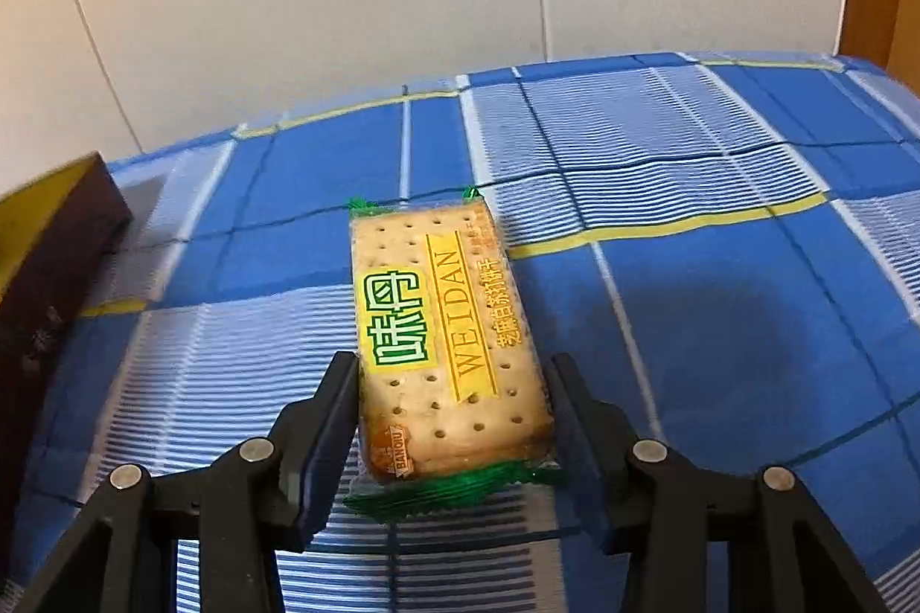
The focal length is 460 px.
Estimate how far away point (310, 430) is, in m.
0.082
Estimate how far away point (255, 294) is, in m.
0.190
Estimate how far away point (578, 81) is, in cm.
28.9
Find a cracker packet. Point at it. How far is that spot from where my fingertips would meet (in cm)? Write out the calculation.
Where the fingertips would meet: pixel (456, 364), depth ≈ 12.9 cm
Cracker packet: pixel (455, 420), depth ≈ 10.4 cm
Ahead = object depth - fingertip depth = 10.4 - 12.9 = -2.5 cm
Right of the fingertips ≈ 0.0 cm
Down from the fingertips ≈ 0.7 cm
Straight-line distance = √(ahead² + right² + down²) = √((-2.5)² + 0.0² + 0.7²) = 2.6 cm
